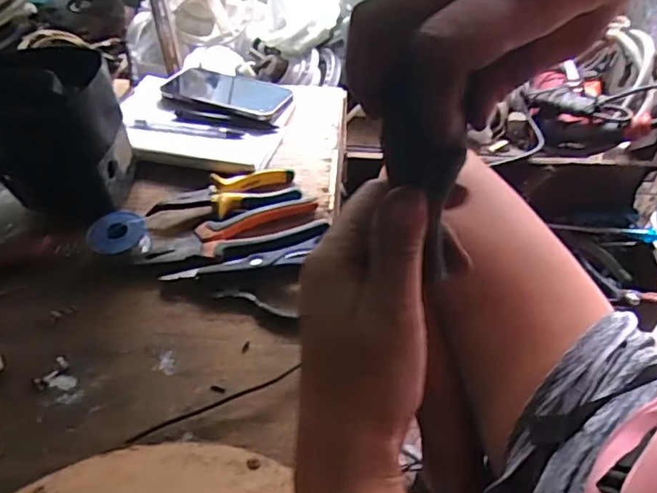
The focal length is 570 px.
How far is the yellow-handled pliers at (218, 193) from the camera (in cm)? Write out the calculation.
Edges: (145, 215), (294, 171)
True span across the view ≈ 16.7 cm
Span in the image = √((294 - 145)² + (215 - 171)²) = 155 px
Depth = focal length × true span / span in the image = 570 × 16.7 / 155 = 61.4 cm
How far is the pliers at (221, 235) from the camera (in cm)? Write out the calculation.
Edges: (140, 264), (320, 219)
True span across the view ≈ 18.8 cm
Span in the image = √((320 - 140)² + (264 - 219)²) = 186 px
Depth = focal length × true span / span in the image = 570 × 18.8 / 186 = 57.6 cm
